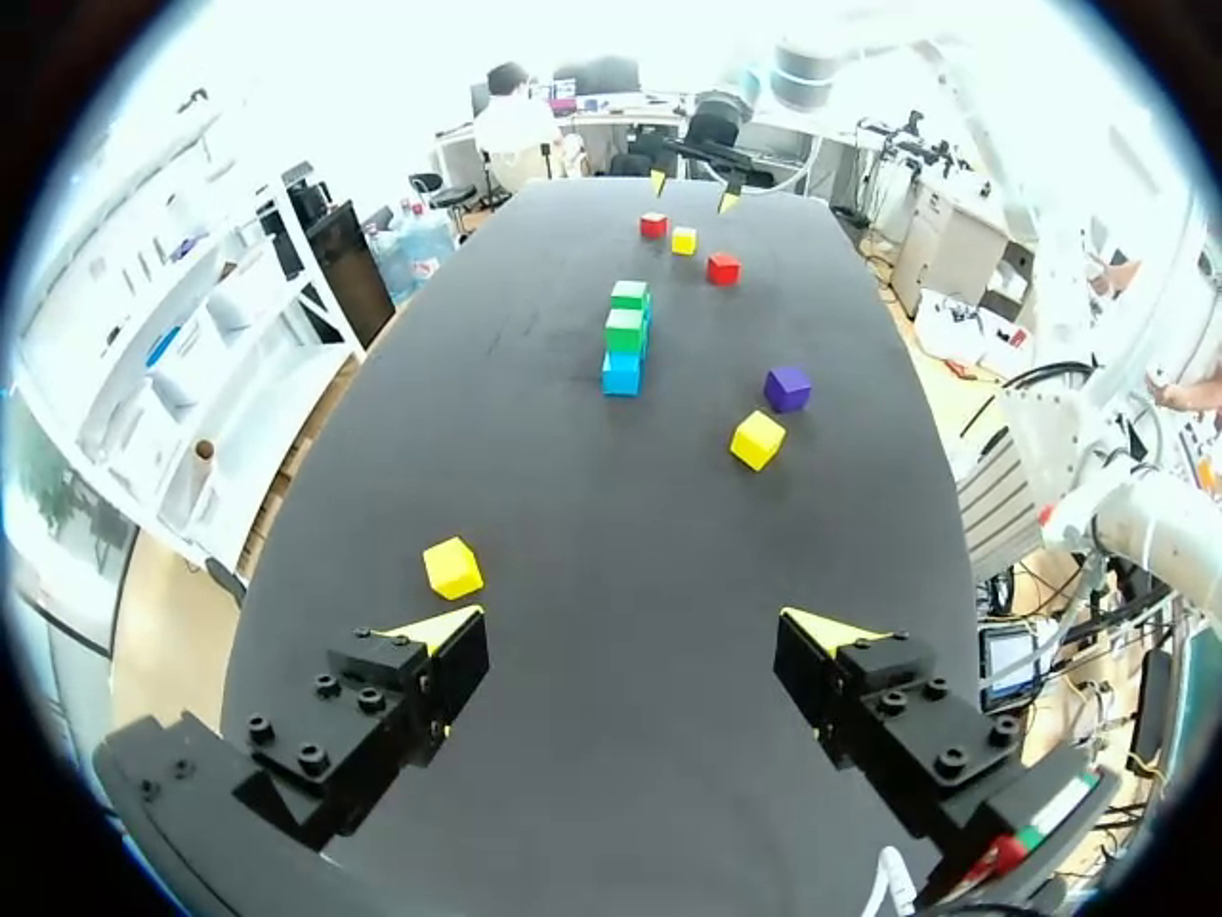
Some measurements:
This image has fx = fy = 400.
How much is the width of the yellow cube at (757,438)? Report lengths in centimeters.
approximately 3.6 centimeters
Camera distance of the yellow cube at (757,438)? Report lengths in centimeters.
approximately 30.3 centimeters
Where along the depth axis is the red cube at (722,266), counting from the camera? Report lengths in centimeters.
approximately 44.7 centimeters
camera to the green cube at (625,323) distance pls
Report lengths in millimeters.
approximately 335 millimeters
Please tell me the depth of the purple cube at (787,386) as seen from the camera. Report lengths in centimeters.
approximately 33.2 centimeters
